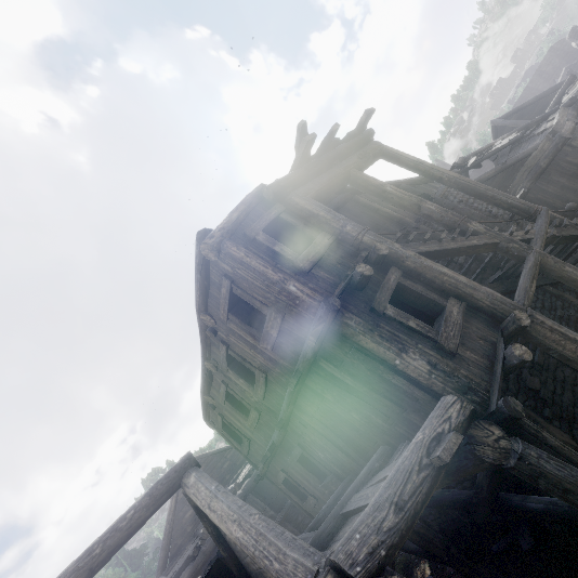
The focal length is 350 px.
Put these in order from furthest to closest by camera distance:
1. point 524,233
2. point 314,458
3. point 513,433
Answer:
point 314,458
point 524,233
point 513,433

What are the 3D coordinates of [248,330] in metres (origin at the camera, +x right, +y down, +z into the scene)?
(-0.86, 0.88, 7.48)

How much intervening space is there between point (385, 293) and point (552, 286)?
25.5 ft

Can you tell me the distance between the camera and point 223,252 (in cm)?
651

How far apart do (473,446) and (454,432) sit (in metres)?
0.65

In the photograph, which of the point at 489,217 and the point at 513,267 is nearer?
the point at 513,267

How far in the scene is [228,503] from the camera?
548cm

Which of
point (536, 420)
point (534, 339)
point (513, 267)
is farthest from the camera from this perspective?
point (513, 267)

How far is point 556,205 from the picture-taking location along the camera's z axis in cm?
1545

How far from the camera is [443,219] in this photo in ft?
26.9

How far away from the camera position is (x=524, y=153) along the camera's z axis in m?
15.3

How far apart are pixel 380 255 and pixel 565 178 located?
13.8m

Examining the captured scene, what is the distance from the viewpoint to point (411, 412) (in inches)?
231

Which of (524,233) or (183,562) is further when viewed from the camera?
(183,562)

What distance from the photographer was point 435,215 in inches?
326

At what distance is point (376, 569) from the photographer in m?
3.15

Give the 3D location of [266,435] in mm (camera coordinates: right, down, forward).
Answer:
(-646, 4337, 10410)

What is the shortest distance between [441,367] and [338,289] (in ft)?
6.78

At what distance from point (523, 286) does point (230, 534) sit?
22.2 feet

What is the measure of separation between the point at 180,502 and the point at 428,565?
1341 cm

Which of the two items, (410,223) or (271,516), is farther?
(271,516)

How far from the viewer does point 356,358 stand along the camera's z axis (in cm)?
581

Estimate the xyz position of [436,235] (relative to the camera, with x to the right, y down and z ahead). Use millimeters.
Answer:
(4931, -1801, 11304)
